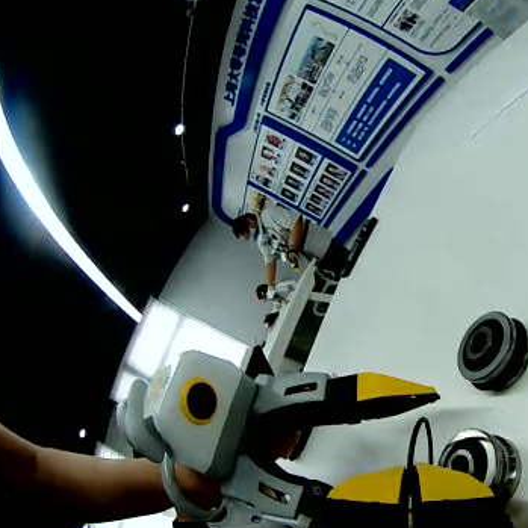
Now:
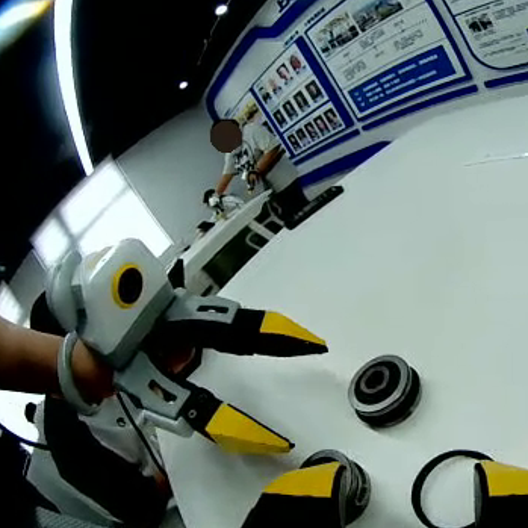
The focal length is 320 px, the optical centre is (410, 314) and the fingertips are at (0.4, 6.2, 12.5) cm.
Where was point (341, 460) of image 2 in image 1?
[478, 436]
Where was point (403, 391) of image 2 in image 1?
[510, 339]
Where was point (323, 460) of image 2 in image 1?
[459, 444]
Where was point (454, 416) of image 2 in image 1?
out of view
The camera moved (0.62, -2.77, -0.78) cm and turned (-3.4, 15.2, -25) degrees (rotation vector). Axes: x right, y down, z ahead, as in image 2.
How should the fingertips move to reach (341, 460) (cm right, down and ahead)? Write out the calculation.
Same point in image 1: (478, 436)
Lens distortion: too large to triangulate
Depth: about 15.3 cm
Right of the camera: about -3.6 cm
Down from the camera: about 7.7 cm
Offset = (right, down, depth) - fingertips = (-3.6, 7.7, 15.3) - (0.4, 6.2, 12.5) = (-4.0, 1.5, 2.8) cm
Is that point where the fingertips would close? no
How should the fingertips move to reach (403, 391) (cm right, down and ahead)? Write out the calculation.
Same point in image 1: (510, 339)
Lens distortion: small
Without the rotation = (510, 339) rotated by (3.4, -15.2, 25) degrees = (409, 340)
Shift in y = 340 - 391 = -51 px
Pixels from centre = 340 - 314 = 26 px
Depth = (focal length * move down - pixels from centre * move ahead) / shift = (320 * (-2.77) - 26 * (-0.78)) / (-51) = (-886.4 - (-20.28)) / (-51) = -866.12 / (-51) = 17.0 cm
Right of the camera = (x - centre x) * depth / focal length = (403 - 410) * 17.0 / 320 = -0.4 cm
Down from the camera = (y - centre y) * depth / focal length = (391 - 314) * 17.0 / 320 = 4.1 cm
Offset = (right, down, depth) - fingertips = (-0.4, 4.1, 17.0) - (0.4, 6.2, 12.5) = (-0.8, -2.1, 4.5) cm
Is that point where the fingertips would close? no
